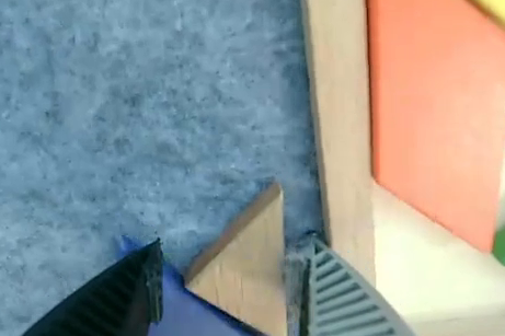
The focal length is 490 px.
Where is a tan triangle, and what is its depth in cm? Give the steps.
Pixel: (247, 270)
Edges: (188, 265), (282, 262)
Size in the image = sqrt((282 - 188)**2 + (265 - 262)**2) = 94 px
Actual size ~ 2.2 cm
Distance from the camera = focal length * actual size / size in the image = 490 * 2.2 / 94 = 11.5 cm
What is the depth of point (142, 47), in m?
0.092
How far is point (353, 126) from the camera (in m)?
0.094
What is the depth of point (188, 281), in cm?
11.5
